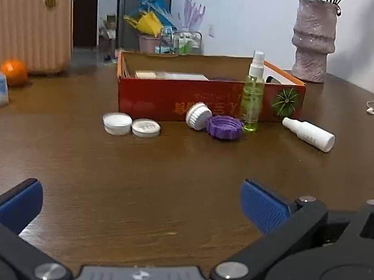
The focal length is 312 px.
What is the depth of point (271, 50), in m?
1.424
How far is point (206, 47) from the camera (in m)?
2.279
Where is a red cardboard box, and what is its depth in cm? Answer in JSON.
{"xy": [210, 100], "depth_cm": 49.4}
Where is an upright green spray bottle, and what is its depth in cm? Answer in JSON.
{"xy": [252, 97], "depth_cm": 45.8}
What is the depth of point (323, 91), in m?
0.739
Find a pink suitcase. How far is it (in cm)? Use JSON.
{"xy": [11, 27], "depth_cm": 65.2}
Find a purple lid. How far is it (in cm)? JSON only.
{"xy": [224, 127], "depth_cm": 44.3}
